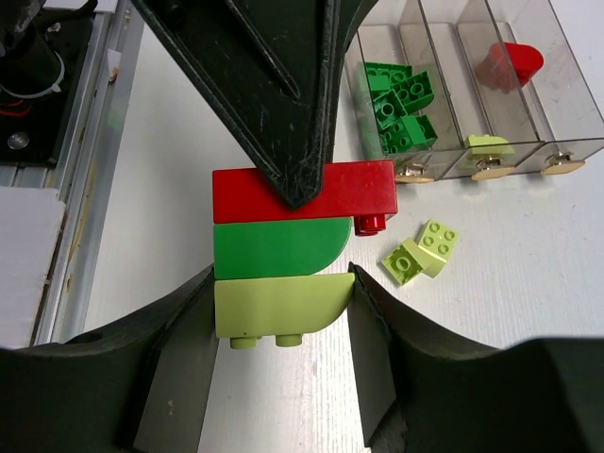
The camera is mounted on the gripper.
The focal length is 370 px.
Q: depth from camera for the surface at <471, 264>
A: 37.5 centimeters
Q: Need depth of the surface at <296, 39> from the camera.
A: 11.7 centimeters
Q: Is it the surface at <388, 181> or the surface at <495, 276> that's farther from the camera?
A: the surface at <495, 276>
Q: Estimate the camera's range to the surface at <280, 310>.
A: 12.3 centimeters
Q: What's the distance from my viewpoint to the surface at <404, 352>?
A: 7.0 centimeters
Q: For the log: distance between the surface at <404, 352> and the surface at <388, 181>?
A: 7.2 centimeters
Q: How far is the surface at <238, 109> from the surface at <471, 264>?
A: 32.9 centimeters
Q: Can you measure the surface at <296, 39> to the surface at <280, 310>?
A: 8.8 centimeters
